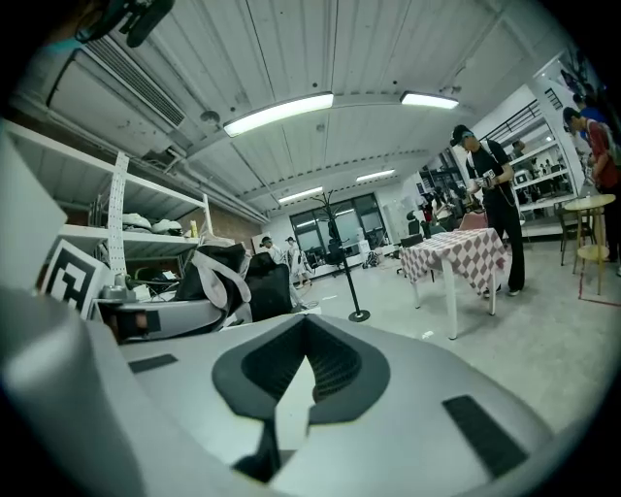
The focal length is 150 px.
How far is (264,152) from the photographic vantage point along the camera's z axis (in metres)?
2.293

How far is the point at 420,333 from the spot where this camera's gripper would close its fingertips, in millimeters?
1637

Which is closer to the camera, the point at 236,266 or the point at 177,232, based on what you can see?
the point at 236,266

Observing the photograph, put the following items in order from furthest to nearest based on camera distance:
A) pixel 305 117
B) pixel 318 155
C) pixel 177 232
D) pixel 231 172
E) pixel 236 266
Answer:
pixel 318 155
pixel 231 172
pixel 305 117
pixel 177 232
pixel 236 266

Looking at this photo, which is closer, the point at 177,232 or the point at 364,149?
the point at 177,232

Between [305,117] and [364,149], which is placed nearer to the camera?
[305,117]

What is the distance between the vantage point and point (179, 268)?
144.9cm

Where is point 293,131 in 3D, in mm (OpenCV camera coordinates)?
(-253, -1790, 1990)

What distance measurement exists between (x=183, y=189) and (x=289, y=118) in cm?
196.6

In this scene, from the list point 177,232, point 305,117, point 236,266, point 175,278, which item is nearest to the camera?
point 236,266

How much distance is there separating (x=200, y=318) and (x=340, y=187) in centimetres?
527.2

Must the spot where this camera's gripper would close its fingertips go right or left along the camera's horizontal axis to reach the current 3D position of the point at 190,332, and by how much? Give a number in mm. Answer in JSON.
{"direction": "left", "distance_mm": 110}

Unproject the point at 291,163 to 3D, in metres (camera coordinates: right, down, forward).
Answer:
(-0.379, -1.709, 2.869)

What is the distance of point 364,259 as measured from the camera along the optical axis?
458.8 centimetres

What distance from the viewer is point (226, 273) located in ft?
0.485

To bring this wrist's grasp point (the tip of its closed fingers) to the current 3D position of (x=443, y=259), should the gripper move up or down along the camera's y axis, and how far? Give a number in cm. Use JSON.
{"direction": "down", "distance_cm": 5.6}

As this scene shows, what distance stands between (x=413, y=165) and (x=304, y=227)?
4.256m

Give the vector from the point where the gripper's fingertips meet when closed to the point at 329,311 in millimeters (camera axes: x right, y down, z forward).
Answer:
(342, 1072, 2220)

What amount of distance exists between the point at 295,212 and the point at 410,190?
4.347m

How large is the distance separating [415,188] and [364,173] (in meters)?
2.490

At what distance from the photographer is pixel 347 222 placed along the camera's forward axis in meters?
4.832

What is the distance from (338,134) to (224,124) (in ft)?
6.475

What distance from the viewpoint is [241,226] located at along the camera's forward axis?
3.769m

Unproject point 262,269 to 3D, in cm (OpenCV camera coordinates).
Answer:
(-47.0, 25.2, 141.8)

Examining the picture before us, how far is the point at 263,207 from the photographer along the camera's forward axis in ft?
14.965

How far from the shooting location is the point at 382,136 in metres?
2.508

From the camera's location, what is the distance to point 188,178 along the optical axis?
1.679 meters
